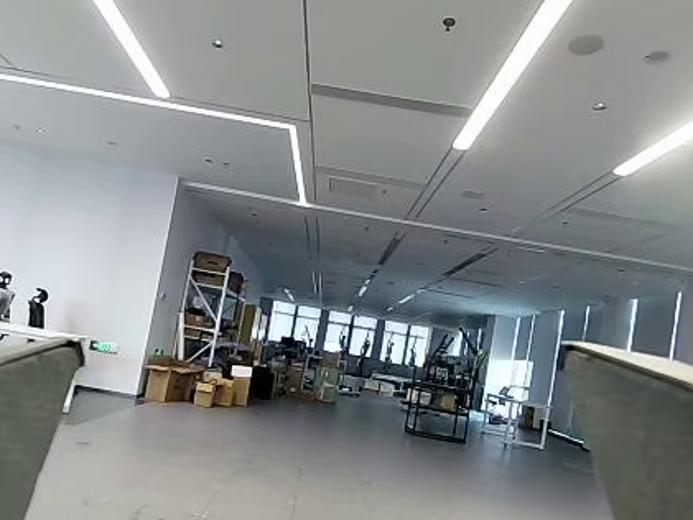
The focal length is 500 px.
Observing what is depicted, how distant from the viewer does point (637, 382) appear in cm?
7.2

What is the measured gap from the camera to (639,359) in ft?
0.248

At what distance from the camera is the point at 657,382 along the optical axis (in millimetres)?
68

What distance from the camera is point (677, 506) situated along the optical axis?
0.203ft

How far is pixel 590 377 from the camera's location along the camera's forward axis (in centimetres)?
8.6

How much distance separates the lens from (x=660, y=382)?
67mm

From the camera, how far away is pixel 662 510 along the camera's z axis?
0.065 meters
